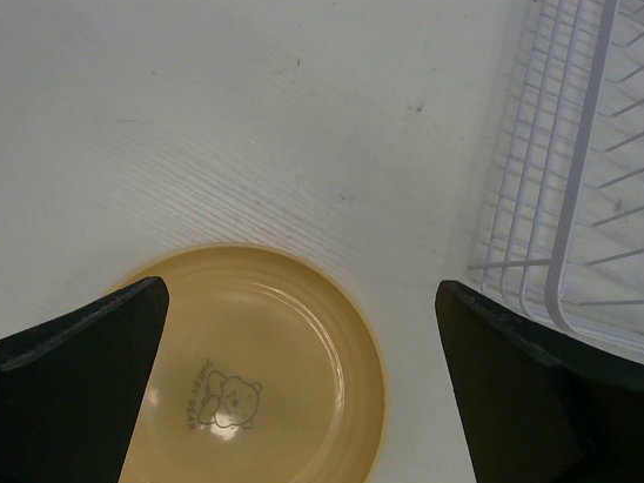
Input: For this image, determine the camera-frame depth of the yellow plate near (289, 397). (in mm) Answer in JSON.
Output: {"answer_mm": 300}
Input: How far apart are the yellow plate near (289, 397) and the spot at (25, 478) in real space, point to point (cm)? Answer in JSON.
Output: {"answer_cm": 23.1}
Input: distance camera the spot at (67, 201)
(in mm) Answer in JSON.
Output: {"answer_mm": 284}
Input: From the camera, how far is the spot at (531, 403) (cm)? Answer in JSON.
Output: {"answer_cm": 8.6}
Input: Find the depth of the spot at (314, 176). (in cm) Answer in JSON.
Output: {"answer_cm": 32.0}
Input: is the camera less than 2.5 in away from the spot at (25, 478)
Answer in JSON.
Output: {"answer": false}
